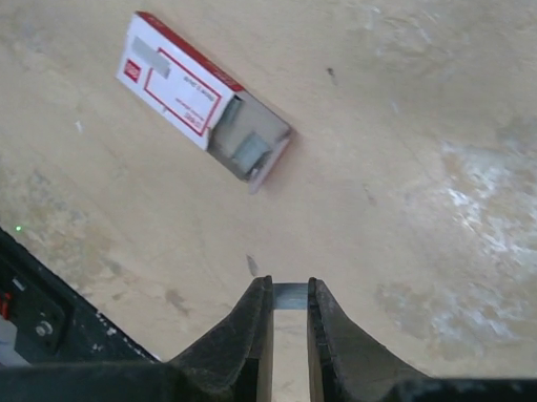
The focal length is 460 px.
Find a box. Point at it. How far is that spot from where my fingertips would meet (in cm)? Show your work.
Where the fingertips would meet: pixel (289, 312), depth ≈ 14.8 cm
Box: pixel (180, 83), depth ≈ 23.8 cm
Forward = object depth - fingertip depth = 23.8 - 14.8 = 9.0 cm
Right of the fingertips ≈ -5.8 cm
Down from the fingertips ≈ -10.4 cm
Straight-line distance = sqrt(forward^2 + right^2 + down^2) = sqrt(9.0^2 + (-5.8)^2 + (-10.4)^2) = 14.9 cm
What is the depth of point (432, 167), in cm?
21.2
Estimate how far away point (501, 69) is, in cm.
18.5
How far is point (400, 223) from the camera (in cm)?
23.0
